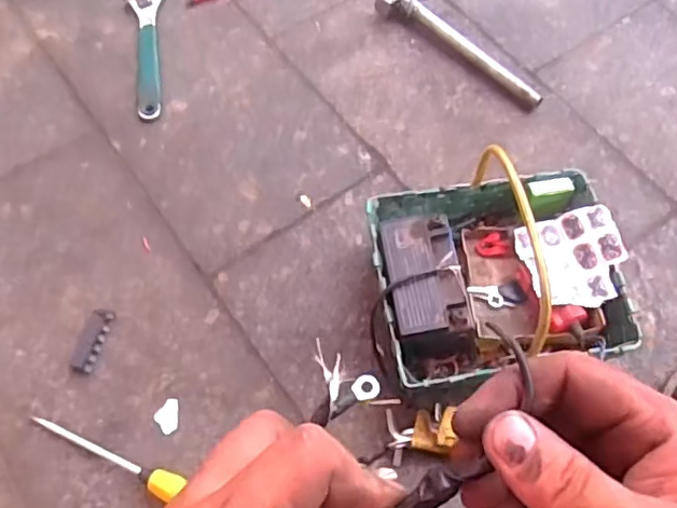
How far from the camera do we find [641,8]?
1.10 metres

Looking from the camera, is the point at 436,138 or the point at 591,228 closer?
the point at 591,228

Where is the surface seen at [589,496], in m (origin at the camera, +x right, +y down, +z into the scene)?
(0.081, 0.079, 0.209)

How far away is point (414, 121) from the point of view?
0.97 m

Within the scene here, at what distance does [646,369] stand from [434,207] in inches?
13.09

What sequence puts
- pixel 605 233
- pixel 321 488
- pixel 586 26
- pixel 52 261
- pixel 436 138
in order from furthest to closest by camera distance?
pixel 586 26, pixel 436 138, pixel 52 261, pixel 605 233, pixel 321 488

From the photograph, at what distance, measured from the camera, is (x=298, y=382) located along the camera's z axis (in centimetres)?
78.2

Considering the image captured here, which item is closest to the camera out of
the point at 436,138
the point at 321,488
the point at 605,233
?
the point at 321,488

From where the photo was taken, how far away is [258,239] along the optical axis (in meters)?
0.87

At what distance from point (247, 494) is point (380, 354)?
1.794 ft

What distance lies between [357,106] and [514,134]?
0.804ft

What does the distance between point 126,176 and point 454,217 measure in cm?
46.7

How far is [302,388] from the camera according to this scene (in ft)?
2.55

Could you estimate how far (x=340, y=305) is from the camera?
0.83 metres

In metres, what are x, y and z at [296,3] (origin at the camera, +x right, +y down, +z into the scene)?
(-0.071, -0.431, 1.082)

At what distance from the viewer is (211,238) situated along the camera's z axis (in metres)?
0.87

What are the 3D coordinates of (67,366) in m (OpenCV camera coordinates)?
(-0.334, 0.138, 0.790)

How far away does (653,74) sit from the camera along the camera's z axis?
1.03 metres

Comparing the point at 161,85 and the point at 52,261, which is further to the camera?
the point at 161,85

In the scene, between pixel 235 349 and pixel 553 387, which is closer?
pixel 553 387

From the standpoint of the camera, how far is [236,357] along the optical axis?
0.80m

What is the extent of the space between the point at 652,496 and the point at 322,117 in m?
0.81

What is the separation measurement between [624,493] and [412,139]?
780mm
